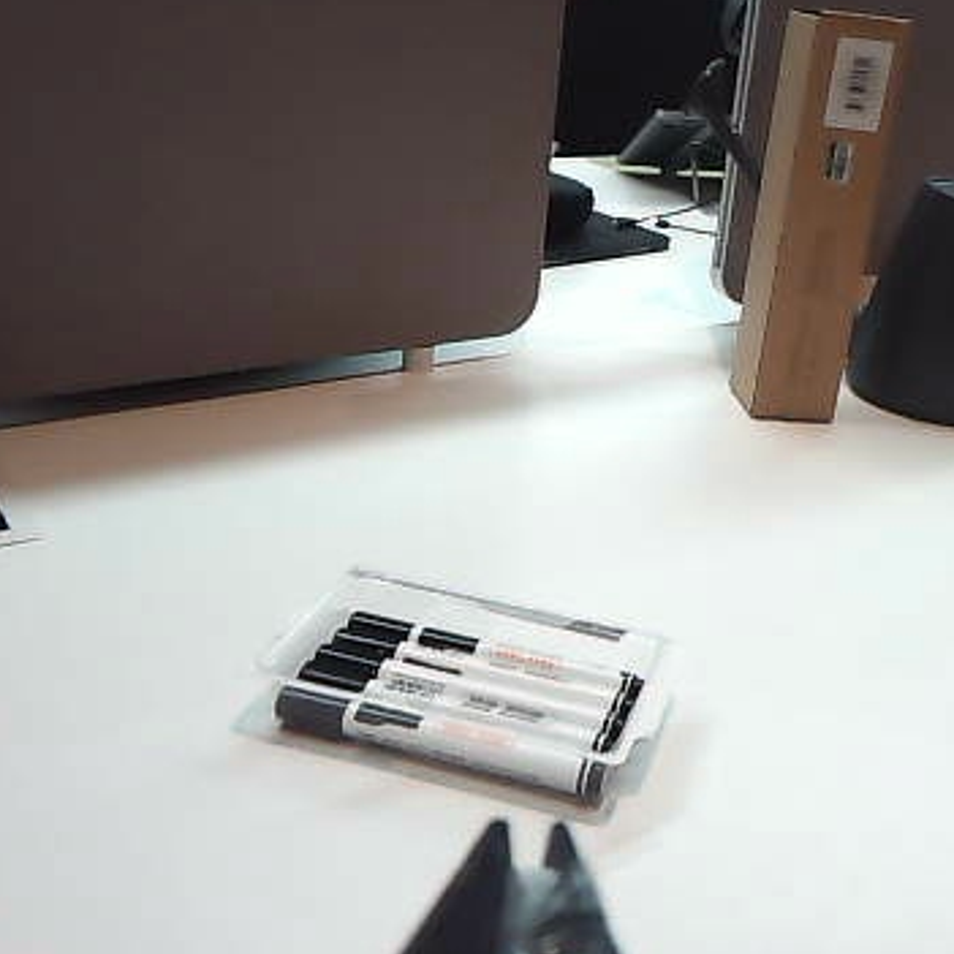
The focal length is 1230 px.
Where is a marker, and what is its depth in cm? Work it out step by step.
Position in the image: (338, 716)
Opposite edges: (279, 698), (604, 776)
Span in the image = sqrt((604 - 279)^2 + (776 - 698)^2) = 334 px
True span: about 14.3 cm
Depth = focal length * true span / span in the image = 1230 * 14.3 / 334 = 52.7 cm
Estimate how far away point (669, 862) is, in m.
0.475
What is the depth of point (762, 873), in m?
0.475
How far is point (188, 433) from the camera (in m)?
0.795
